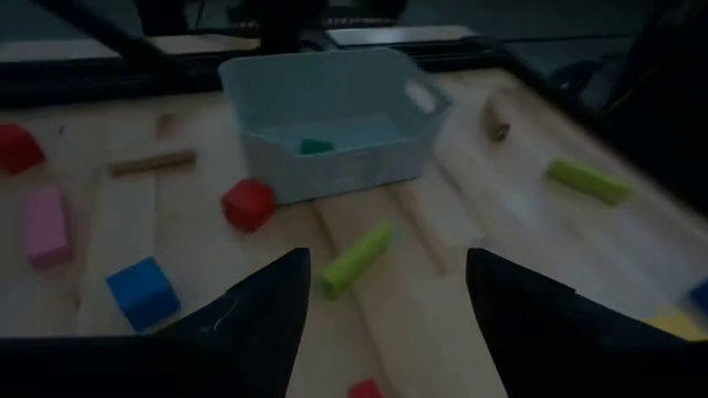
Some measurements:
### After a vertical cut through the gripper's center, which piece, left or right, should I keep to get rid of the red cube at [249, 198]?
right

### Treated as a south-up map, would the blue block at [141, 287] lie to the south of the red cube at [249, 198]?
no

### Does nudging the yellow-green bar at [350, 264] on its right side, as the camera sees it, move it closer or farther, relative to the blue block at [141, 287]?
closer

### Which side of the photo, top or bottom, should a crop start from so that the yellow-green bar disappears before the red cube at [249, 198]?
bottom

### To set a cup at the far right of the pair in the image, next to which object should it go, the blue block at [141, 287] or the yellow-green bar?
the yellow-green bar

